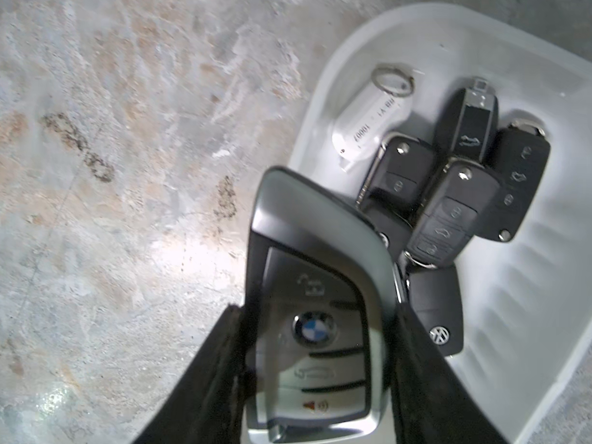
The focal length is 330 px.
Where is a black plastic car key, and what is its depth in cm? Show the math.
Pixel: (464, 128)
Opposite edges: (440, 114), (496, 123)
Size in pixels = sqrt((496 - 440)**2 + (123 - 114)**2) = 57 px
True size ~ 3.3 cm
Depth = focal length * true size / size in pixels = 330 * 3.3 / 57 = 19.1 cm
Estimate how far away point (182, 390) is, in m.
0.068
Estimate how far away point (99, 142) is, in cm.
21.8
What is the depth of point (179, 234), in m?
0.224
